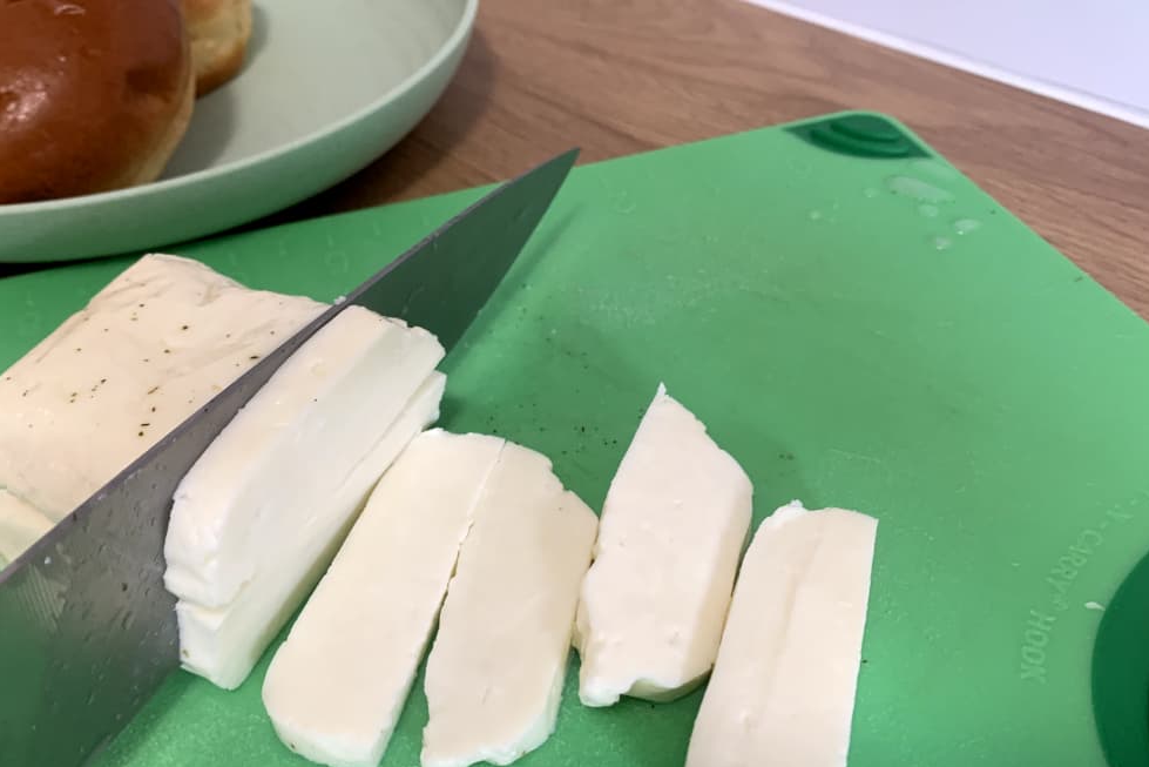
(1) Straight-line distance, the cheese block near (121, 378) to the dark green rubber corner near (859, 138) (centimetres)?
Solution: approximately 24.6 centimetres
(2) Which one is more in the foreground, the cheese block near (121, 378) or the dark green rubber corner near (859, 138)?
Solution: the cheese block
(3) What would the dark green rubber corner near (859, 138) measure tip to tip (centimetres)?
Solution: approximately 4.4 centimetres
